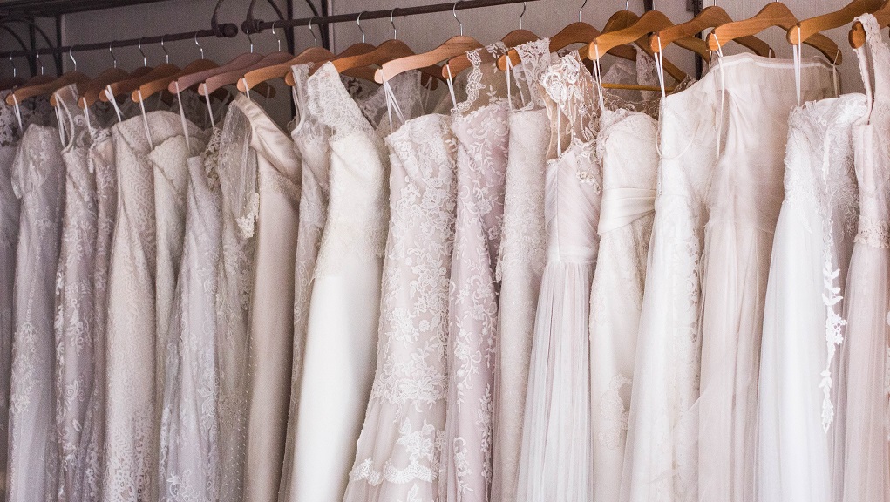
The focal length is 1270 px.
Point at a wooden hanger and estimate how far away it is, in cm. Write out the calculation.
Pixel: (701, 26)
Endpoints: (652, 33), (768, 44)
Apparent size = √((768 - 652)² + (44 - 33)²) = 117 px
Actual size ≈ 31.0 cm
Depth = focal length · actual size / apparent size = 1270 · 31.0 / 117 = 336.5 cm
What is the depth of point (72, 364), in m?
4.090
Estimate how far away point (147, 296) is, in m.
3.977
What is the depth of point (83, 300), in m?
4.093
